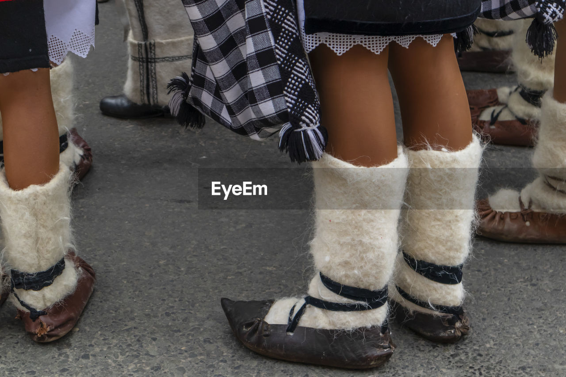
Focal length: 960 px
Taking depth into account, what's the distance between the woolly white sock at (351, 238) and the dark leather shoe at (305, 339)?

0.20 meters

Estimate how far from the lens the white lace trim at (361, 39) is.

1.27 meters

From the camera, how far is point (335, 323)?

1.45 meters

